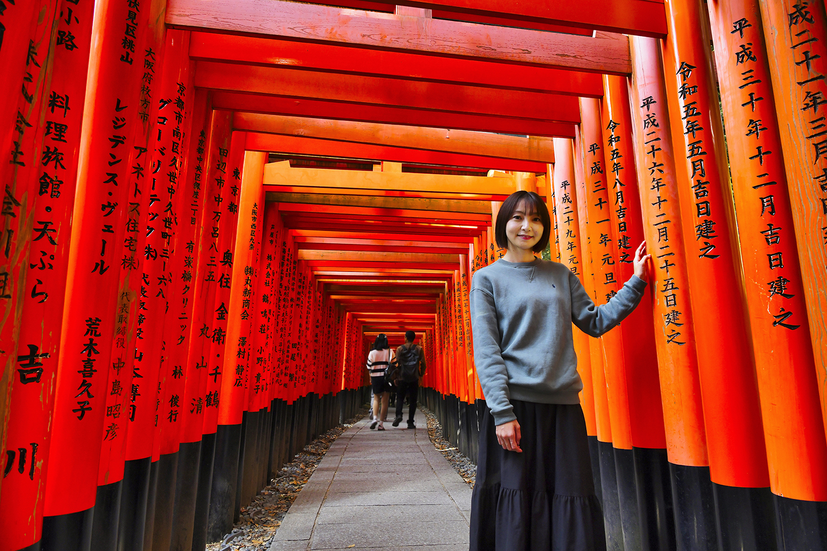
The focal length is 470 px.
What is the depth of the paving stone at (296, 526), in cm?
353.9
